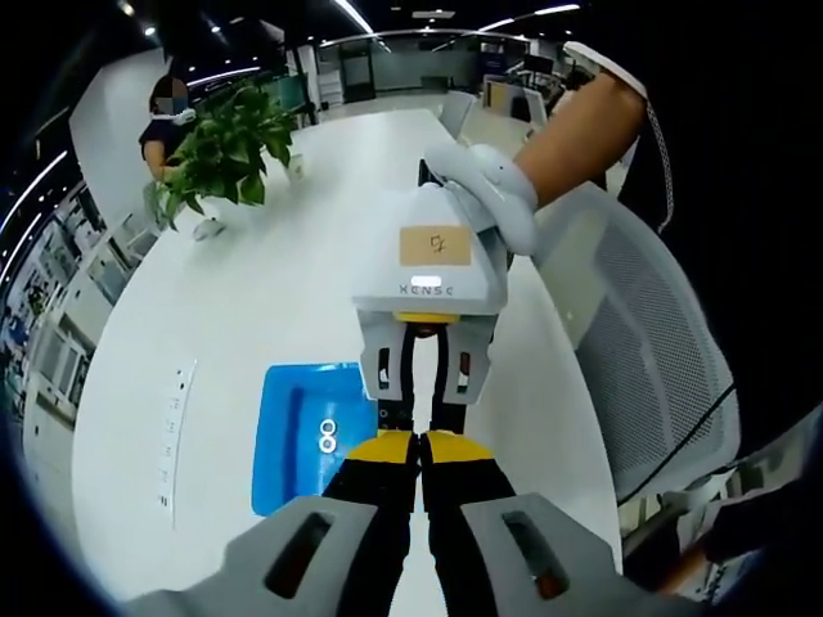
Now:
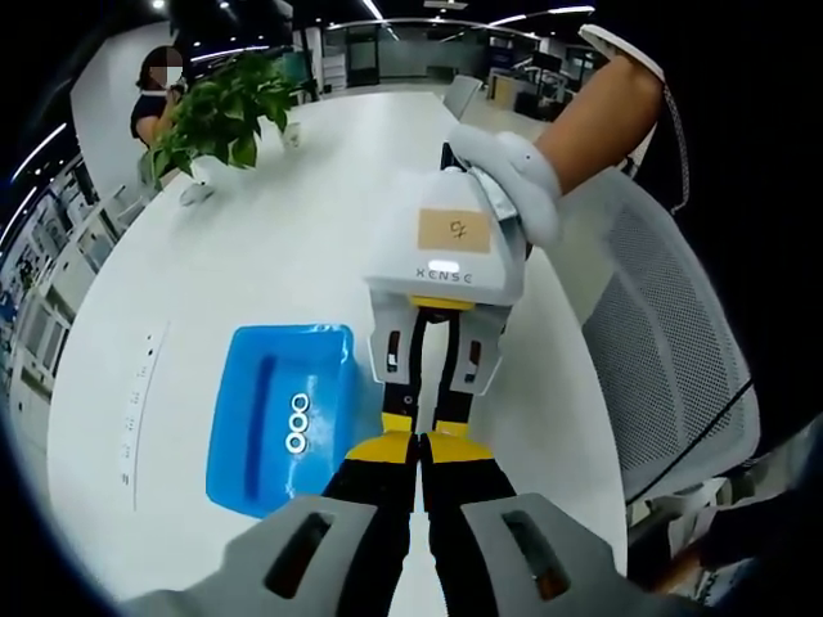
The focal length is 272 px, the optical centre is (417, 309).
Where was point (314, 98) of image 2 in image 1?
[313, 119]
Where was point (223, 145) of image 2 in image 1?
[231, 186]
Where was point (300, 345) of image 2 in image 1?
[324, 379]
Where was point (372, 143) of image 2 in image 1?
[372, 171]
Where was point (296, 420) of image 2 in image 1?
[325, 442]
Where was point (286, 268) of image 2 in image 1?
[303, 305]
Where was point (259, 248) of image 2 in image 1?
[276, 286]
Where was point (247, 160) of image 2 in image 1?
[256, 198]
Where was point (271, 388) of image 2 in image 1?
[302, 416]
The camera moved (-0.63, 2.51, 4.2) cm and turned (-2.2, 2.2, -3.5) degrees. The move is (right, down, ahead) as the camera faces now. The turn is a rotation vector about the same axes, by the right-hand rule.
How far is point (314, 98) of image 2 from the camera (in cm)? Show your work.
Match in image 1: (313, 119)
Lens distortion: too large to triangulate
Estimated depth ≈ 131.1 cm
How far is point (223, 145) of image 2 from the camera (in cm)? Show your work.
Match in image 1: (231, 186)
Lens distortion: too large to triangulate
Estimated depth ≈ 35.3 cm
